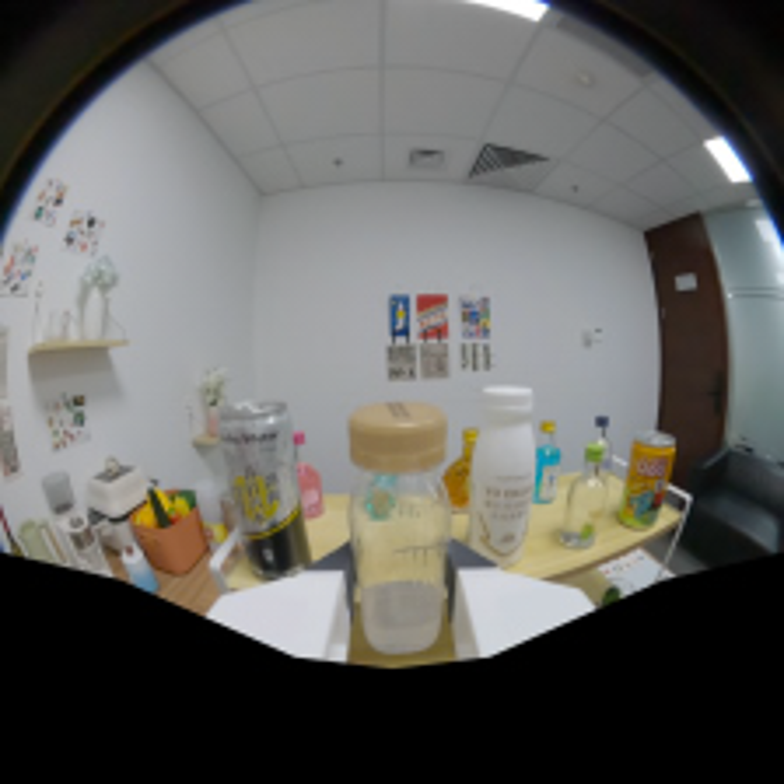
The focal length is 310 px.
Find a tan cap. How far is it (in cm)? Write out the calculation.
Position in the image: (383, 435)
Edge pixels: (351, 437), (446, 437)
Size in pixels = 446 - 351 = 95 px
Physical size ≈ 2.9 cm
Distance = focal length * physical size / size in pixels = 310 * 2.9 / 95 = 9.5 cm
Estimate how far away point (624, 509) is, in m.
0.229
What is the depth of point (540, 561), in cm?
21.1
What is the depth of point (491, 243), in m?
1.941
